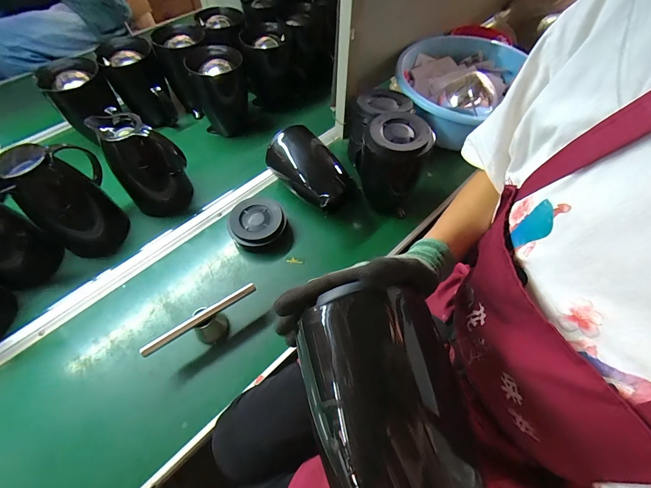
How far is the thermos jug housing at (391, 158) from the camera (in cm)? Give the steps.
Opposite edges: (415, 113), (373, 208)
Real size ≈ 22.0 cm
Apparent size = sqrt((415 - 373)^2 + (208 - 113)^2) = 104 px
Focal length ≈ 310 px
Distance = focal length * real size / apparent size = 310 * 22.0 / 104 = 65.6 cm
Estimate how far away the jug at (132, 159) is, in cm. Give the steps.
Opposite edges: (115, 113), (182, 213)
Real size ≈ 25.4 cm
Apparent size = sqrt((182 - 115)^2 + (213 - 113)^2) = 120 px
Distance = focal length * real size / apparent size = 310 * 25.4 / 120 = 65.6 cm
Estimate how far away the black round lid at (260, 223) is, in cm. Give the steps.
Opposite edges: (226, 223), (287, 223)
Real size ≈ 13.2 cm
Apparent size = 287 - 226 = 61 px
Distance = focal length * real size / apparent size = 310 * 13.2 / 61 = 67.1 cm
